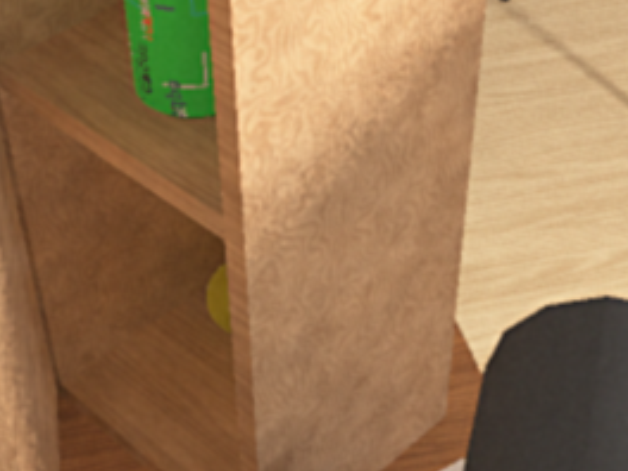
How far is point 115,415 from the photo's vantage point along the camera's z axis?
3.201 feet

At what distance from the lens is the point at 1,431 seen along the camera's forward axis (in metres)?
0.696

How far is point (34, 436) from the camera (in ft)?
2.673

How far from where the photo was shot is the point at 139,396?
99.0 centimetres

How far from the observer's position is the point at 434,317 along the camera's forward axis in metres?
0.898

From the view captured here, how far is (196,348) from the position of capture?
3.374 feet

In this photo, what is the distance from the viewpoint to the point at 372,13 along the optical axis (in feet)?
2.205

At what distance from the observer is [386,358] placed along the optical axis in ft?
2.867

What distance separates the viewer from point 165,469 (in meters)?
0.936
